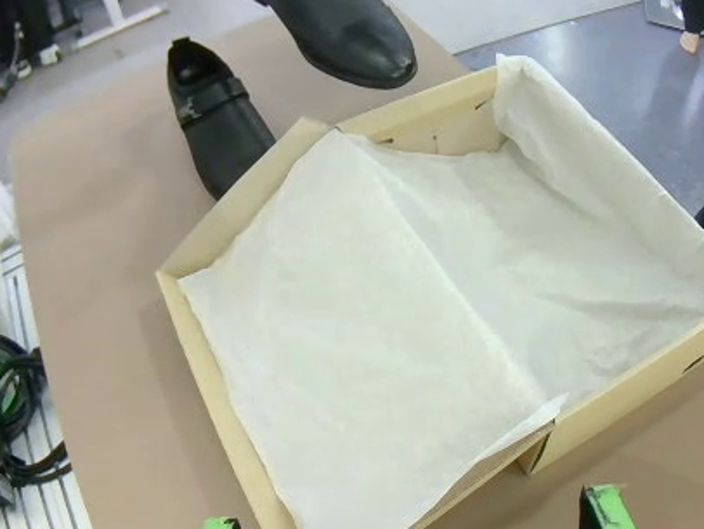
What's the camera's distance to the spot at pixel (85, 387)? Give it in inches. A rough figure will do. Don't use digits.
Twenty-four inches

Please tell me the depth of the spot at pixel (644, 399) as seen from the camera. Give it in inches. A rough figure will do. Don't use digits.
Eighteen inches

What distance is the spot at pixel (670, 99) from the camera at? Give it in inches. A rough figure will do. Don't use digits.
Seventy inches

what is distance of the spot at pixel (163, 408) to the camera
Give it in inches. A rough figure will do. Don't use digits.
Twenty-two inches

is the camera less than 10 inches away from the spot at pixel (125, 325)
No

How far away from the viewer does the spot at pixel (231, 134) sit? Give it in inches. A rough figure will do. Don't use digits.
Twenty-seven inches

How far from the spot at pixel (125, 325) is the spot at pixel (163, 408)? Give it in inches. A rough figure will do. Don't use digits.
Five inches

